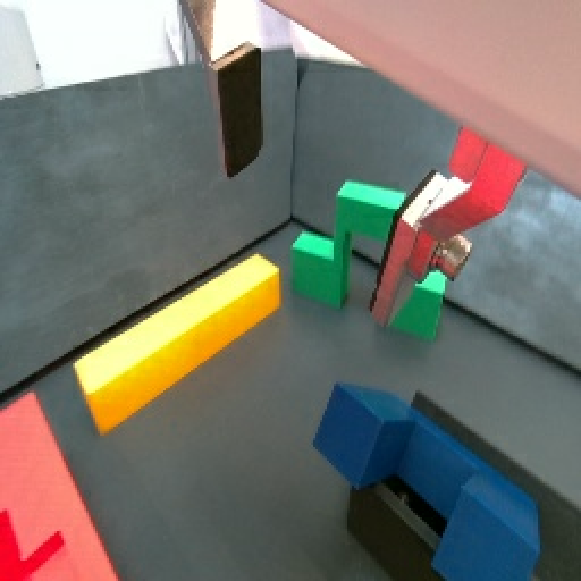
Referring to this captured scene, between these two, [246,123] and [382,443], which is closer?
[246,123]

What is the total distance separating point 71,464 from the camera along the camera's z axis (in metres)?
0.273

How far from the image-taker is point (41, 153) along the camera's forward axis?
364 millimetres

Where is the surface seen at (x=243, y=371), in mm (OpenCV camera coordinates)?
(-37, 55, 336)

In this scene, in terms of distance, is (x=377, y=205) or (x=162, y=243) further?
(x=162, y=243)

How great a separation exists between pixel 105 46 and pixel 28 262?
642 mm

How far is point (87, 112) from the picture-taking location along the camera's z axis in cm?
39.6

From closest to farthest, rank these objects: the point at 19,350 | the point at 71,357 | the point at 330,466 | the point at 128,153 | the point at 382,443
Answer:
the point at 382,443 < the point at 330,466 < the point at 19,350 < the point at 71,357 < the point at 128,153

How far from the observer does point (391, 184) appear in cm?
45.6

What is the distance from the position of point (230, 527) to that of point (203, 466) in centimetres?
4.4

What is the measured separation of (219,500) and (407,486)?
0.133 metres

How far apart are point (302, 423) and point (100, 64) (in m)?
0.830

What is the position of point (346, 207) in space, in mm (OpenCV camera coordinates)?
(60, -62, 345)

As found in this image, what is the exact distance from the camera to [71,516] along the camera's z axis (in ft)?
0.620

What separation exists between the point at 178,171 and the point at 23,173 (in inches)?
6.23

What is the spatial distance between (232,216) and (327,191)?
5.47 inches

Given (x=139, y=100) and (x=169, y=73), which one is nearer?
(x=139, y=100)

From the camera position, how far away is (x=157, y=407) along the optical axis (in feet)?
1.013

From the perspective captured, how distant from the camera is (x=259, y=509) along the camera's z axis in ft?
0.813

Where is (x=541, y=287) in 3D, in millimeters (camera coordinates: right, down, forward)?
(252, -4, 345)

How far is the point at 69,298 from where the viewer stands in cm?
35.2

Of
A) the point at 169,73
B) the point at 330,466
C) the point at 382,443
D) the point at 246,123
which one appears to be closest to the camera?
the point at 246,123

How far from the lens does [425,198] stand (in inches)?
4.45
